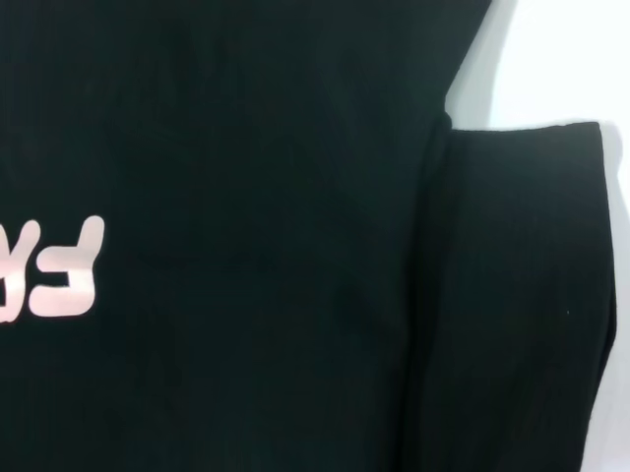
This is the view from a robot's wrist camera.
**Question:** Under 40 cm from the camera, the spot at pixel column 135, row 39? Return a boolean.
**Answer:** true

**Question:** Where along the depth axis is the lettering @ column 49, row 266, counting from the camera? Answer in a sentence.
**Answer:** The range from the camera to the lettering @ column 49, row 266 is 27.7 cm.

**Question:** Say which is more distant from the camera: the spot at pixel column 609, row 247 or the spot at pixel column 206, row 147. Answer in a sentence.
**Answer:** Seen from the camera, of the spot at pixel column 609, row 247 and the spot at pixel column 206, row 147 the further one is the spot at pixel column 206, row 147.

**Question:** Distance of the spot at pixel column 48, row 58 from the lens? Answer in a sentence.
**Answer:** The spot at pixel column 48, row 58 sits 31.9 cm from the camera.

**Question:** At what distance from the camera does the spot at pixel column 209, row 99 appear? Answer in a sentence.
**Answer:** The spot at pixel column 209, row 99 sits 27.7 cm from the camera.

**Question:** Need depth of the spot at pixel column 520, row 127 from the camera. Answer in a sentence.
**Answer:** The spot at pixel column 520, row 127 lies at roughly 22.6 cm from the camera.

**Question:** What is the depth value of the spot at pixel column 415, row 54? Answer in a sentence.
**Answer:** The photo places the spot at pixel column 415, row 54 at a depth of 24.5 cm.

